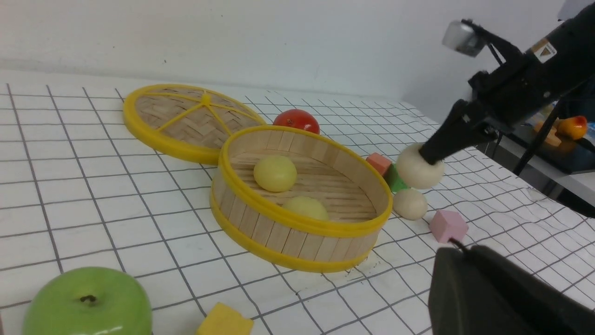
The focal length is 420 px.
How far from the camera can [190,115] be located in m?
0.602

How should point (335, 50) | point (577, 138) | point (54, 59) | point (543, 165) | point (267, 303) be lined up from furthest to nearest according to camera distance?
1. point (577, 138)
2. point (543, 165)
3. point (335, 50)
4. point (54, 59)
5. point (267, 303)

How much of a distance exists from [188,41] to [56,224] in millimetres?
450

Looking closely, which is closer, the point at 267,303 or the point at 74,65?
the point at 267,303

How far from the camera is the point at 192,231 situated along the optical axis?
450 millimetres

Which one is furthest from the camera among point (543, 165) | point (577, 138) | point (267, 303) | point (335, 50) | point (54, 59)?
point (577, 138)

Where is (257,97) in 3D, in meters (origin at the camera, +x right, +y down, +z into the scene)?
(-0.084, -0.151, 0.840)

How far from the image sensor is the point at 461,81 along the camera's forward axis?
133.0cm

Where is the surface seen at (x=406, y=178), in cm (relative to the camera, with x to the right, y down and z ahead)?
(13.5, 0.8, 53.4)

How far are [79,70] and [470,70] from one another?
43.64 inches

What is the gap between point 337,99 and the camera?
1012 millimetres

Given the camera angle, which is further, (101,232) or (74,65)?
(74,65)

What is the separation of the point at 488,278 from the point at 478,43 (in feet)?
1.253

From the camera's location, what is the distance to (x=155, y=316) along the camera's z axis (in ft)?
1.157

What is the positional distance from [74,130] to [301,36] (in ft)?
1.660

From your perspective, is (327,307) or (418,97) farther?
(418,97)

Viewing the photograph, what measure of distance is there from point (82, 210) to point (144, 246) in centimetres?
7.5

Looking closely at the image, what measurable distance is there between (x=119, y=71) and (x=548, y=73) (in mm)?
626

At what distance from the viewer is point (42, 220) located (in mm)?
393

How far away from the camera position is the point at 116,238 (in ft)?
1.335

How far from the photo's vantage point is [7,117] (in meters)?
0.496

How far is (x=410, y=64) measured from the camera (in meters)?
1.137

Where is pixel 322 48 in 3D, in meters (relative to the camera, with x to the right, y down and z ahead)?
(0.050, -0.275, 0.929)
